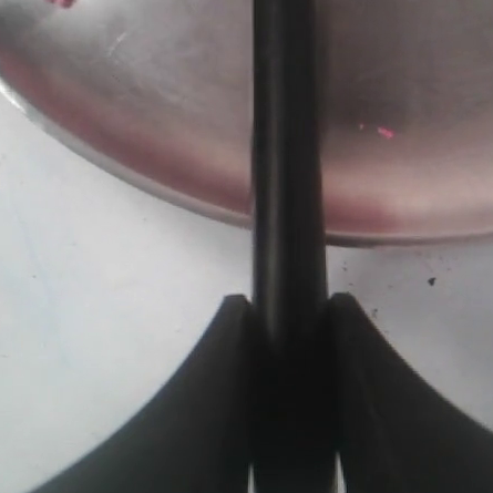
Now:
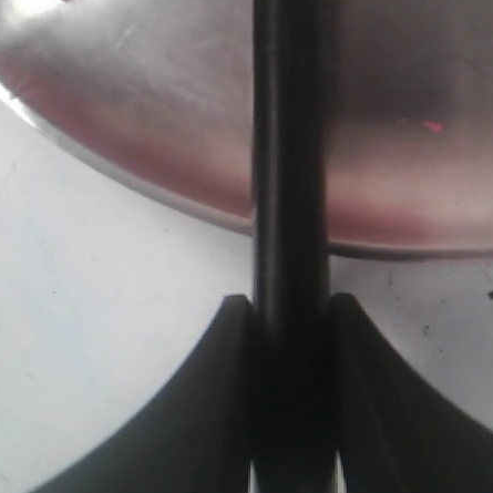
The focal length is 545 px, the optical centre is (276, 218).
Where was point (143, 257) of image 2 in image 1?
[122, 245]
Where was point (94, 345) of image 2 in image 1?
[71, 328]
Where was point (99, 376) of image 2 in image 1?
[74, 357]
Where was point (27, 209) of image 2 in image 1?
[12, 199]
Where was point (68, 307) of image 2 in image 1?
[47, 292]
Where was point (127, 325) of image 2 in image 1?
[104, 309]
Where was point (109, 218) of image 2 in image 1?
[91, 209]
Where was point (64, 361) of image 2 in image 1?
[41, 344]
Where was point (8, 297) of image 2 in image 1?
out of view
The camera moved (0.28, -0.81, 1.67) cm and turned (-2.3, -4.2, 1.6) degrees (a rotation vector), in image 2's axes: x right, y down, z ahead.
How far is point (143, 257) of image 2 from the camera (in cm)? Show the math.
Same point in image 1: (122, 245)
Lens distortion: small
Corrected for the turn = (122, 245) rotated by (2.3, 4.2, -1.6) degrees = (165, 226)
Disparity in y = 226 - 257 = -31 px
Pixels from centre = 226 - 218 = 8 px
Depth = (focal length × move down - pixels from centre × move ahead) / disparity = (545 × (-0.81) - 8 × 1.67) / (-31) = (-441.45 - 13.36) / (-31) = -454.81 / (-31) = 14.7 cm
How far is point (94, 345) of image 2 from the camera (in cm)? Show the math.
Same point in image 1: (71, 328)
Lens distortion: small
Corrected for the turn = (71, 328) rotated by (2.3, 4.2, -1.6) degrees = (119, 308)
Disparity in y = 308 - 345 = -37 px
Pixels from centre = 308 - 218 = 90 px
Depth = (focal length × move down - pixels from centre × move ahead) / disparity = (545 × (-0.81) - 90 × 1.67) / (-37) = (-441.45 - 150.3) / (-37) = -591.75 / (-37) = 16.0 cm
